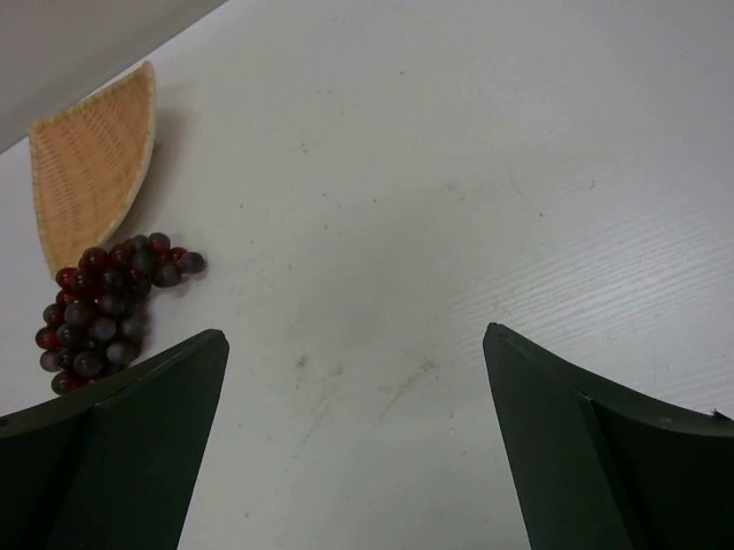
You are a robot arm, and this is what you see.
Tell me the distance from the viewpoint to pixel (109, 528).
approx. 85 mm

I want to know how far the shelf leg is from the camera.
not in this picture

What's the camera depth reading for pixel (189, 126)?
approx. 468 mm

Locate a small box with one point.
not found

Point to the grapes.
(106, 307)

